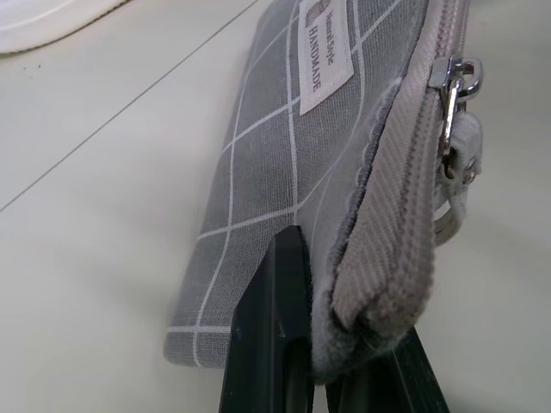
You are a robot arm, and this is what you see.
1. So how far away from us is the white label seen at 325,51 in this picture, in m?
0.120 m
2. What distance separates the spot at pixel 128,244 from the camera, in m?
0.178 m
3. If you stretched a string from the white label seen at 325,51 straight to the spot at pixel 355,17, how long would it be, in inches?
0.6 in
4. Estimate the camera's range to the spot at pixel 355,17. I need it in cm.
11.1 cm
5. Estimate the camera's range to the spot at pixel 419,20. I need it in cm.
8.1 cm
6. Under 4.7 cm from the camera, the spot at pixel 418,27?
No
